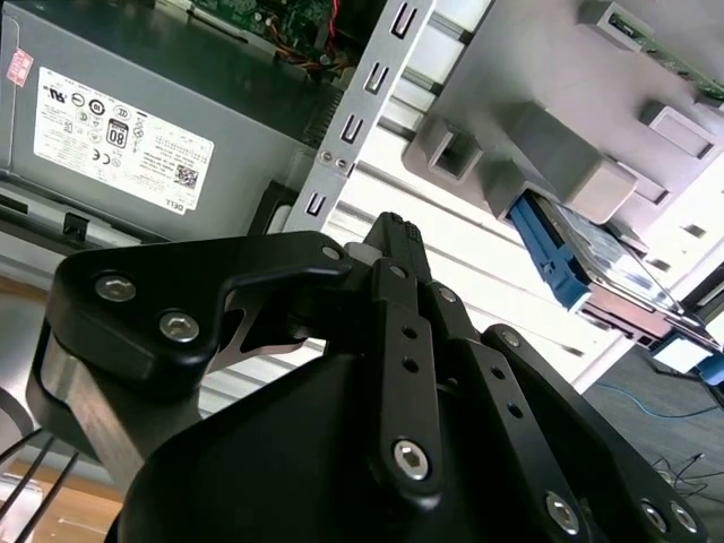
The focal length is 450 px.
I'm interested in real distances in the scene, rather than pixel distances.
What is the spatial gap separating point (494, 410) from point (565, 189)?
184mm

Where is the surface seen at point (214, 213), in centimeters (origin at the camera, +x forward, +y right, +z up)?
(22.1, -7.2, 2.8)

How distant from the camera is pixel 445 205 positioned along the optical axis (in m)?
0.39

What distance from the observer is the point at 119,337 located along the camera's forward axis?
6.8 centimetres

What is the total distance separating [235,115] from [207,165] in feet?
0.09

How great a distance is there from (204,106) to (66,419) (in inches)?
5.89

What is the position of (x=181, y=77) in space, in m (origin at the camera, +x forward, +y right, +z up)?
(0.198, -0.080, 0.086)

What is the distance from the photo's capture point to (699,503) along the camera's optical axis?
6.382 feet

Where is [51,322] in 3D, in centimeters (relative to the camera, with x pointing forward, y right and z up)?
(7.5, -5.2, -0.9)

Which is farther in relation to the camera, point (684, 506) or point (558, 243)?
point (558, 243)

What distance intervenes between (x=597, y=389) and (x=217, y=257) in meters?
1.80

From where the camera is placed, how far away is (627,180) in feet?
0.71

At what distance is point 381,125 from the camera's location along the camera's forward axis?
0.35 m

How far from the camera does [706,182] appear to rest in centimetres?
36.6

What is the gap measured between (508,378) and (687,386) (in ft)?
6.25

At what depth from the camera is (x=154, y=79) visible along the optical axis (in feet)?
0.62

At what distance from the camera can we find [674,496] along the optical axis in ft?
0.27

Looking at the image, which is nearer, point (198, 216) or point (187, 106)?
point (187, 106)

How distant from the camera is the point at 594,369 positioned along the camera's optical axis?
1.572 ft

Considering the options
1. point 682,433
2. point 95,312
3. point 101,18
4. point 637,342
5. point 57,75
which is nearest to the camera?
point 95,312

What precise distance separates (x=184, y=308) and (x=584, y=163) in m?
0.21

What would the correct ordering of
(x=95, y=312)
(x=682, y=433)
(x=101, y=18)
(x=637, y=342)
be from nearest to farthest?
(x=95, y=312) → (x=101, y=18) → (x=637, y=342) → (x=682, y=433)

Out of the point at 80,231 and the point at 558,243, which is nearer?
the point at 80,231
